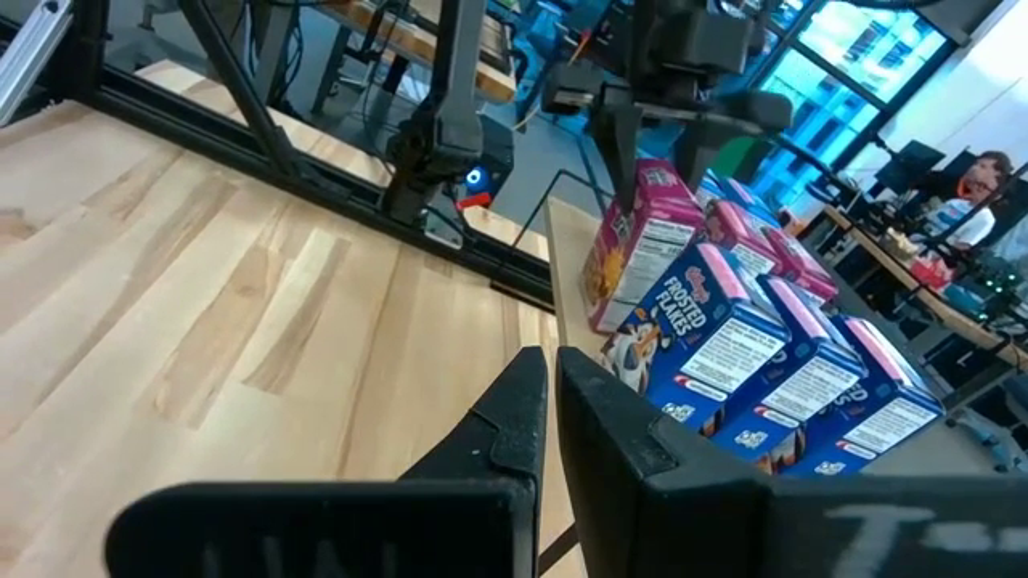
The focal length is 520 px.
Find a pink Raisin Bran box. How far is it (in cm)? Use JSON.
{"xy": [644, 238], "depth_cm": 36.9}
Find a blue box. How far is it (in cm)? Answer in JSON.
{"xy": [887, 408], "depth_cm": 30.7}
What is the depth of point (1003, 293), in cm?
266.8
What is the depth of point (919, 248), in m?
3.092
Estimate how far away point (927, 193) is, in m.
3.348
